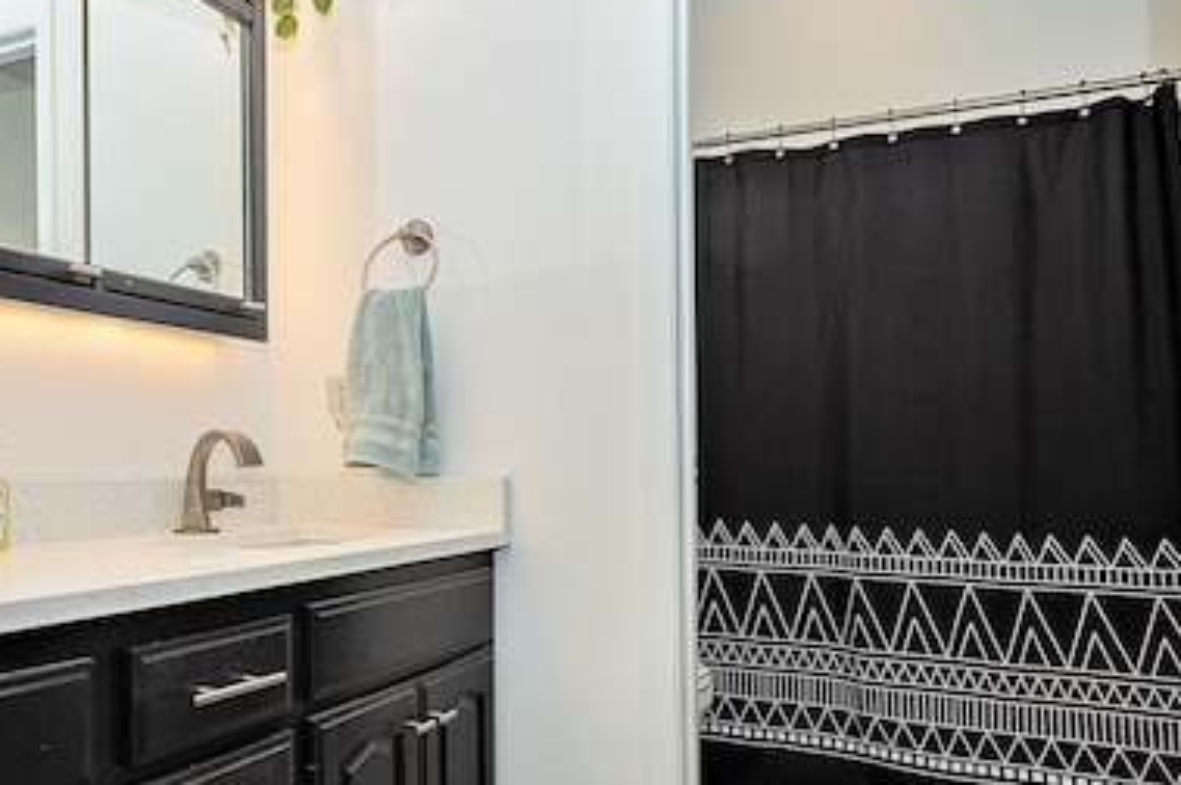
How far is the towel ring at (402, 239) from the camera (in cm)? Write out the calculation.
Edge pixels: (362, 263), (439, 262)
Real span ≈ 16.2 cm
Span in the image = √((439 - 362)² + (263 - 262)²) = 77 px
Focal length ≈ 960 px
Depth = focal length · real span / span in the image = 960 · 16.2 / 77 = 202.0 cm
